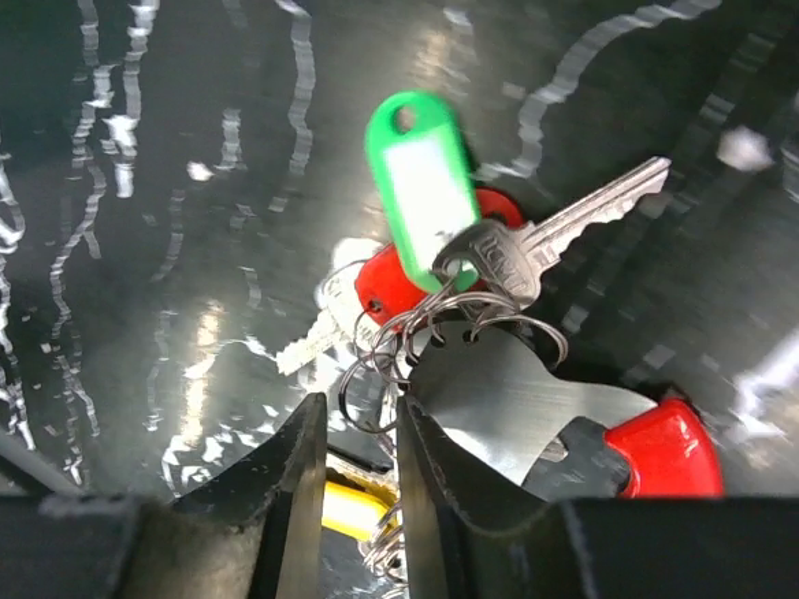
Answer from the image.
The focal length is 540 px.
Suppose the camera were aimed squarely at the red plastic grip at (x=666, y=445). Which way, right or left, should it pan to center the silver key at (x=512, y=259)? left
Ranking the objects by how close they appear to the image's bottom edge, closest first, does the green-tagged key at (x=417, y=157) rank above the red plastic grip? no
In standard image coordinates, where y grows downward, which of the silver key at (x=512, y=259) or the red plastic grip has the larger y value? the red plastic grip
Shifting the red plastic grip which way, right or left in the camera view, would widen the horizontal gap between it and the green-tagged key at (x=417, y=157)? right
